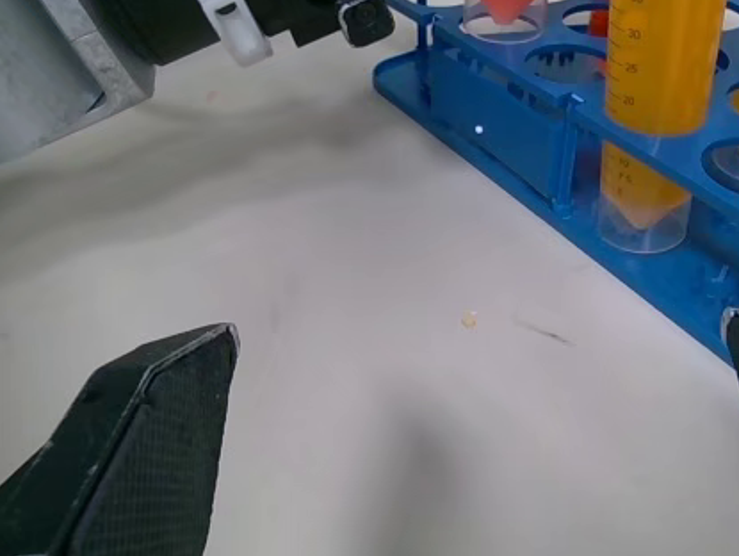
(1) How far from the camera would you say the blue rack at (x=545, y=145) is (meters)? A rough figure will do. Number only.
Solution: 0.22
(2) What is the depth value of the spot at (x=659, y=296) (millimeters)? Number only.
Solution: 202
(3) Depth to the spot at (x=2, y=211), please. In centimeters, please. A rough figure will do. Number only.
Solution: 25
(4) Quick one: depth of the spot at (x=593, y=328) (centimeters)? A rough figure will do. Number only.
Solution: 20
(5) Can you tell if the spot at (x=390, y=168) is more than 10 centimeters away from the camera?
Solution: Yes.
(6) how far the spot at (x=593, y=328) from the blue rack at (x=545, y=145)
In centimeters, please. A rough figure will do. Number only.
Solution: 6
